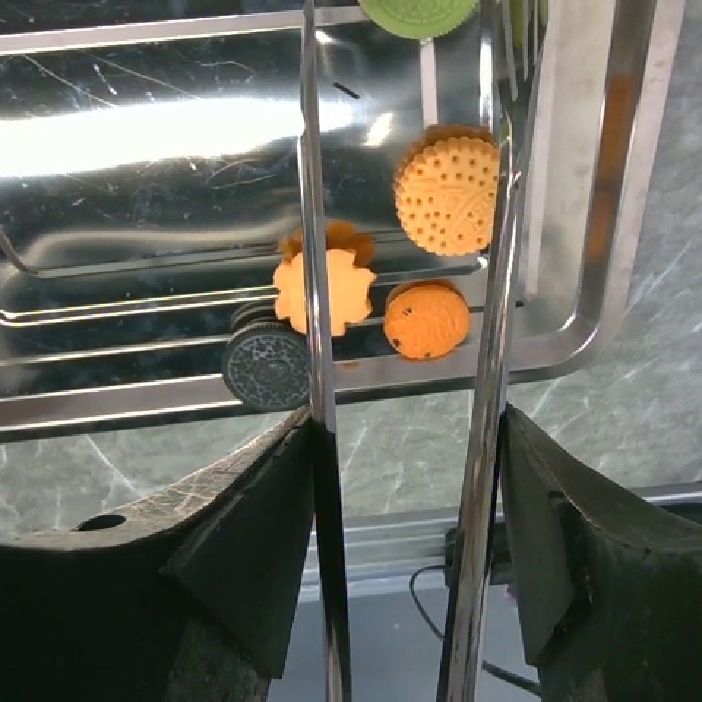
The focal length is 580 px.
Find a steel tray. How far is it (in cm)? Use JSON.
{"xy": [127, 146], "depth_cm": 21.3}
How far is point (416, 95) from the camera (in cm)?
21.3
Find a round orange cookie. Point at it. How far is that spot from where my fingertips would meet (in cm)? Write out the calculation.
Where the fingertips would meet: pixel (409, 419), depth ≈ 14.9 cm
Round orange cookie: pixel (448, 192), depth ≈ 22.5 cm
Ahead = object depth - fingertip depth = 22.5 - 14.9 = 7.6 cm
Right of the fingertips ≈ 1.3 cm
Down from the fingertips ≈ -7.9 cm
Straight-line distance = sqrt(ahead^2 + right^2 + down^2) = sqrt(7.6^2 + 1.3^2 + (-7.9)^2) = 11.0 cm
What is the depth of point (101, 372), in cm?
27.8
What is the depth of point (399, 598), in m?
0.45
